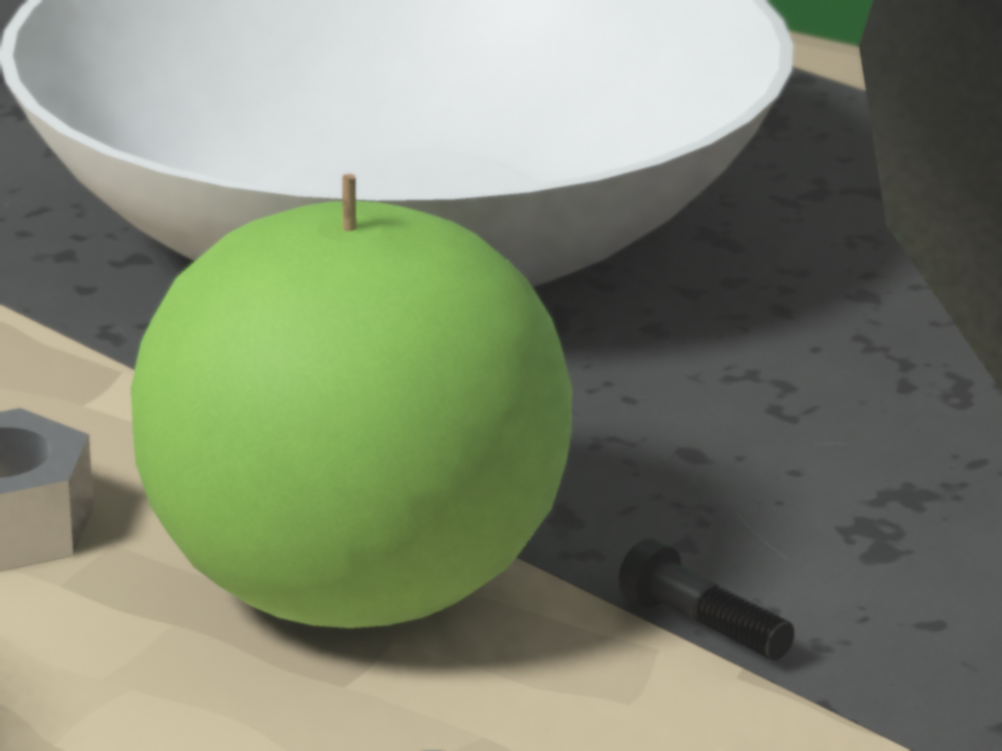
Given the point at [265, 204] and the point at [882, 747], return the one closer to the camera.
the point at [882, 747]
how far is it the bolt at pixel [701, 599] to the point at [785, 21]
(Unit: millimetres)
approx. 733 millimeters
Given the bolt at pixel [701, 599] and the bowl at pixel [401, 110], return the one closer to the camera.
the bolt
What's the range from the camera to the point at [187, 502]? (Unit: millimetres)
approx. 537 millimeters
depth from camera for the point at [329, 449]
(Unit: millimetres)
approx. 522 millimeters
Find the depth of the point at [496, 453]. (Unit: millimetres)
approx. 533 millimeters
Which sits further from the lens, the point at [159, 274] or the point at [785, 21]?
the point at [785, 21]
